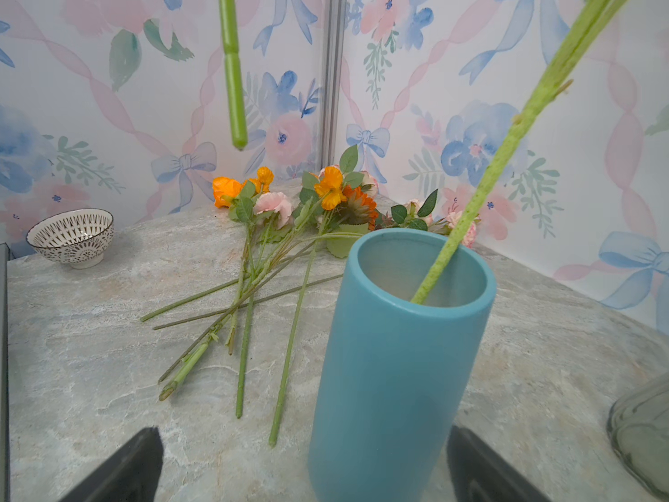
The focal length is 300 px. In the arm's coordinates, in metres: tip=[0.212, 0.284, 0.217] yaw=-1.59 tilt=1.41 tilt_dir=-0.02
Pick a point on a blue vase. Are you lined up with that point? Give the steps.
Blue vase: at (402, 347)
Going straight down, the gripper lands: below the picture
Gap right in the picture ≈ 0.046 m
Gap up in the picture ≈ 0.045 m
Picture right, in the arm's axes = (cos(yaw), sin(yaw)) = (cos(-1.59), sin(-1.59)) = (-0.019, -1.000)
Picture up, in the arm's axes = (-sin(yaw), cos(yaw)) = (1.000, -0.019)
Move = gap right × picture right + gap up × picture up = 0.046 × (-0.019, -1.000) + 0.045 × (1.000, -0.019) = (0.044, -0.047) m
New position = tip + move = (0.212, 0.284) + (0.044, -0.047) = (0.256, 0.237) m
Distance to move = √(0.044² + (-0.047)²) = 0.064 m
Lined up (within 0.02 m)? 0.064 ≥ 0.02, so no
